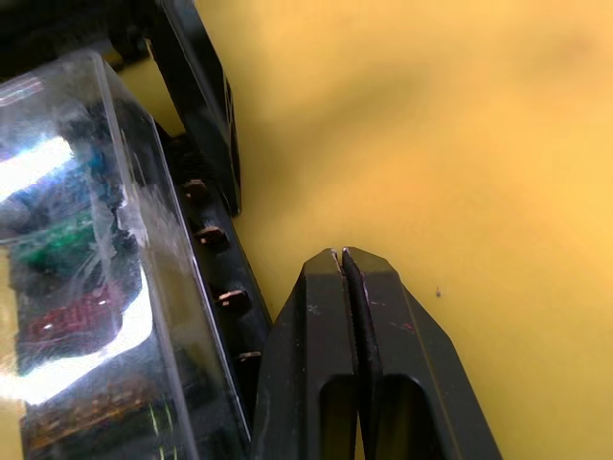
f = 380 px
If you measured straight from point (162, 218) to point (153, 276) with a ruler, what would you get?
17 mm

What's the distance to point (222, 351) from the camera position?
77 mm

Camera-to-point (342, 321) range?
65 mm

How much further away from here is point (236, 174) than point (153, 276)?
29 mm

How far away from the viewer does point (284, 24) sit?
142 mm

How far is point (34, 438) from me, looking through this camera?
65 mm

I want to know how far point (162, 218) is from the camera.
85 mm

Please determine how far apart point (284, 24) and point (222, 351) are.
121 mm

